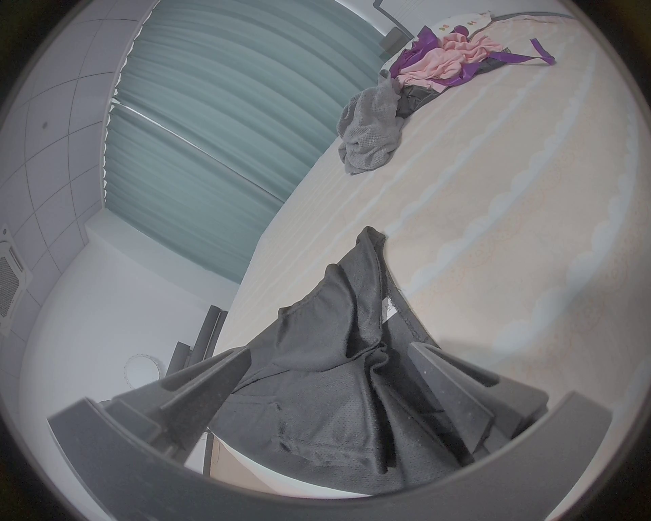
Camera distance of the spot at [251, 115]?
111.8 centimeters.
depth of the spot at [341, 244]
26.6 centimeters.
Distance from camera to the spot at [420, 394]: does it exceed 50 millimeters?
Yes.
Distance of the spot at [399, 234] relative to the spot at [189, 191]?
214.1 centimeters.
